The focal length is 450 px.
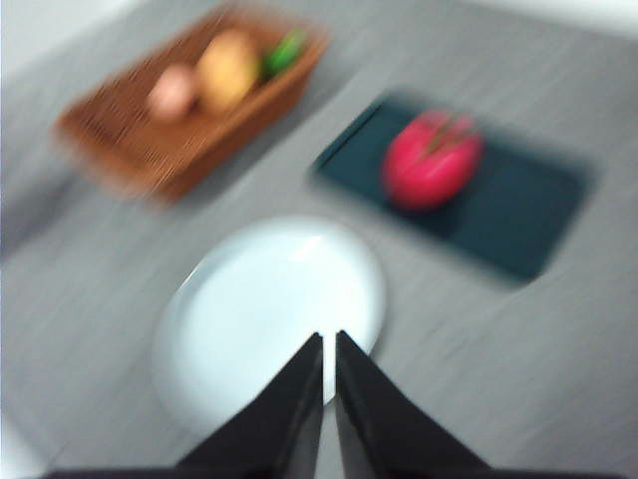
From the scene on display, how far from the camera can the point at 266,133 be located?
1.858ft

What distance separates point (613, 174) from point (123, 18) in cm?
79.1

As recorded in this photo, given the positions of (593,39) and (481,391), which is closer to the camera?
(481,391)

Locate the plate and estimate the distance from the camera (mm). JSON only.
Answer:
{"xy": [270, 309], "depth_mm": 410}

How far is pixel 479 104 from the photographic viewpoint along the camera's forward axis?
1.836 feet

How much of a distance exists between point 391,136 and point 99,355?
15.11 inches

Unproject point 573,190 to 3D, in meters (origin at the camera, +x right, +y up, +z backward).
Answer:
(0.248, 0.048, -0.455)

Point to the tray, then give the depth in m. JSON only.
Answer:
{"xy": [519, 216], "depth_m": 0.444}

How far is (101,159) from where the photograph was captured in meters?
0.47

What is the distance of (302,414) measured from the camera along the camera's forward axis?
0.276 feet

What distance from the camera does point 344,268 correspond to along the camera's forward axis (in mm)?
424

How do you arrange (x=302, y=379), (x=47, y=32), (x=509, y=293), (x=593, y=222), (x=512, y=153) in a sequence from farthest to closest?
(x=47, y=32) > (x=512, y=153) > (x=593, y=222) > (x=509, y=293) > (x=302, y=379)

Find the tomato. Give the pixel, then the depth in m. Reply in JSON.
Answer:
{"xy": [432, 161], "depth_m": 0.417}

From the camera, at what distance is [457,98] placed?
571mm

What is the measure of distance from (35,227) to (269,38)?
1.202ft

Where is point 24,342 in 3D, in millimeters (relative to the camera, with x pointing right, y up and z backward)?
(-282, -98, -420)

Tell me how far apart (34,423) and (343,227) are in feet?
1.05

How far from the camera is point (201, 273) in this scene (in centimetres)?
43.0

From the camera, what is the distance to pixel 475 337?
37.8 centimetres

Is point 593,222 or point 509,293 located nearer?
point 509,293
